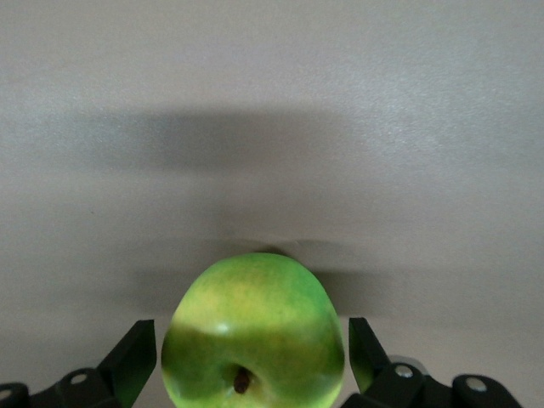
Query: What's the distance to the point at column 426, row 362 from the camera position? A rough figure will do.
Result: 19 centimetres.
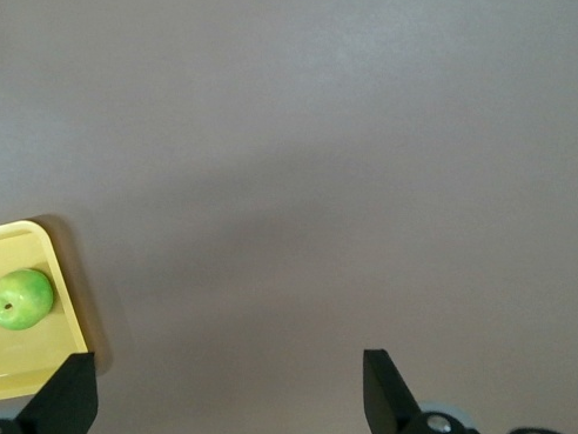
Query: What's the distance to the point at column 550, row 424 from the camera position? A rough figure will do.
Result: 68 centimetres.
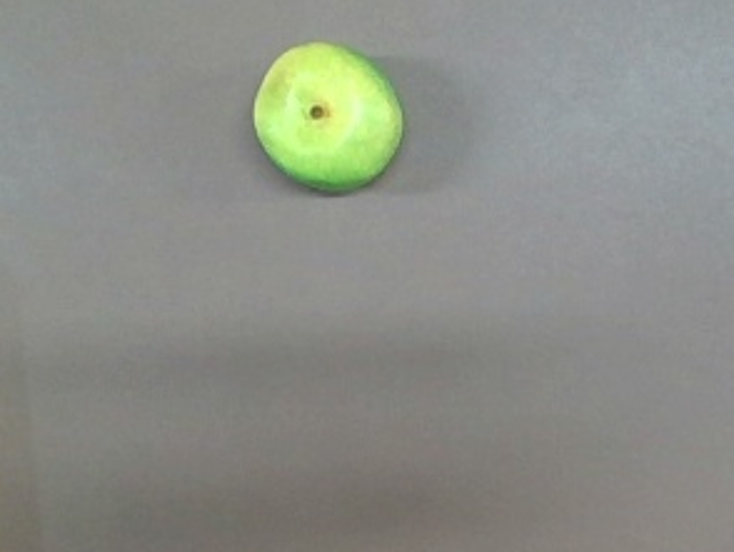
Query: What's the distance to the point at column 365, row 233 from the camera position? A rough figure will do.
Result: 61 centimetres.
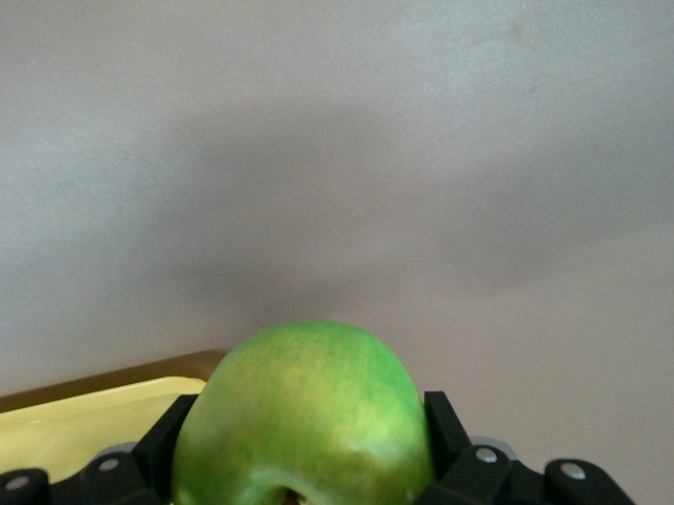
Query: What's the distance to the point at column 131, row 166 from the camera position? A rough figure will do.
Result: 27 centimetres.
